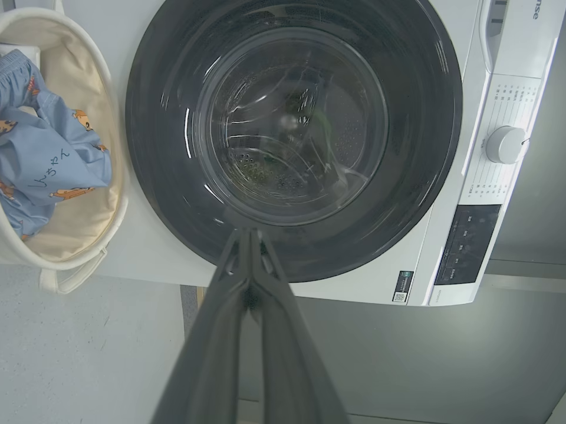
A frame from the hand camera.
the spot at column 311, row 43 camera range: 42.4 centimetres
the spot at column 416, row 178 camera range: 43.2 centimetres
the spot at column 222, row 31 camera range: 40.0 centimetres
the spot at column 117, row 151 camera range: 46.2 centimetres
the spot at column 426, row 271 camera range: 50.5 centimetres
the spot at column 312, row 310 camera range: 153.7 centimetres
